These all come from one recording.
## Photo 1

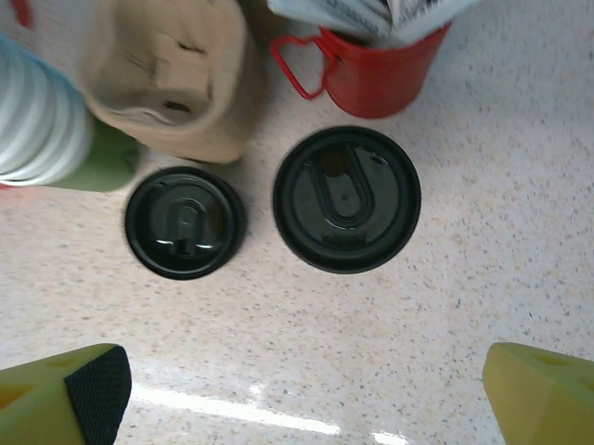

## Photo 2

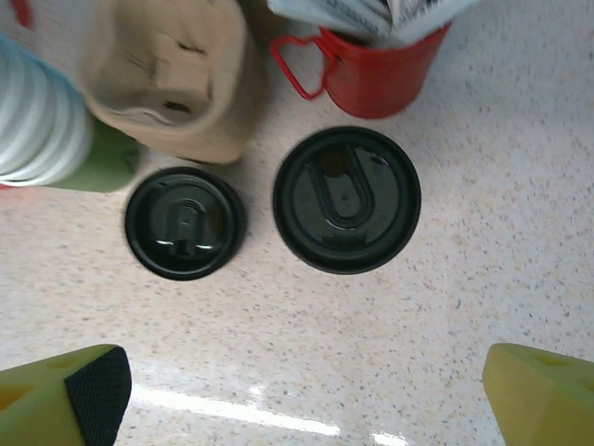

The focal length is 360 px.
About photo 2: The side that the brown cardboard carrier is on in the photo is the left.
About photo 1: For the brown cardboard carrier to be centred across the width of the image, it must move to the right.
